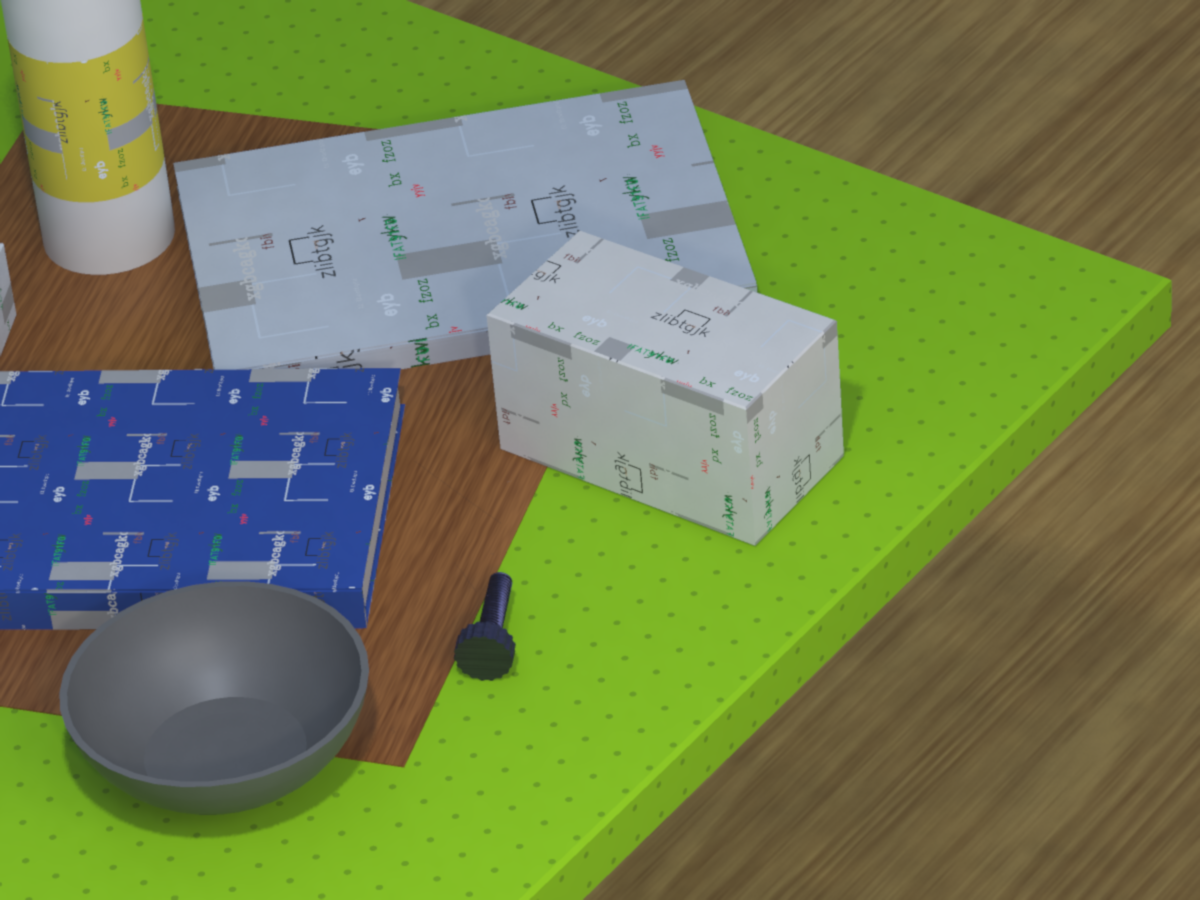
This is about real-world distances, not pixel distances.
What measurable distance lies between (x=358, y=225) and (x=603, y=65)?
1.442 metres

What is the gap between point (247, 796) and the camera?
1.905 meters

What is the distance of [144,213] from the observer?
2.219m

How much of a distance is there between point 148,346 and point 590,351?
0.243 metres

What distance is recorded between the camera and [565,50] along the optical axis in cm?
366.7

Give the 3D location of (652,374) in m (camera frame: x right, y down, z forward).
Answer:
(0.021, -0.031, 2.025)

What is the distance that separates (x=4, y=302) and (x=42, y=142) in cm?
7.3

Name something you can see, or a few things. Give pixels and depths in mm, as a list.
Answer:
- book [440, 225]: 2217 mm
- bowl [216, 695]: 1991 mm

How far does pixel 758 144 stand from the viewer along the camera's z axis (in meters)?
2.274

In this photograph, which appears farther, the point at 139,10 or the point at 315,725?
the point at 139,10

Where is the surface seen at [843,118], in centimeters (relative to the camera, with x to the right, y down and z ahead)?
(17.5, -23.9, 357.3)

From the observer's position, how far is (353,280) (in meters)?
2.189

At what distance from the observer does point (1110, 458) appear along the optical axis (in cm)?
324.8

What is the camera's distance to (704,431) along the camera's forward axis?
2.025m

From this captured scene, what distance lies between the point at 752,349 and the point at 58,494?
0.978ft

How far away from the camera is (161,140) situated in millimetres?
2224

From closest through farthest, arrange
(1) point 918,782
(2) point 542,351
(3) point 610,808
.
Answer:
1. (3) point 610,808
2. (2) point 542,351
3. (1) point 918,782

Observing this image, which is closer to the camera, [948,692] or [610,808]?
[610,808]
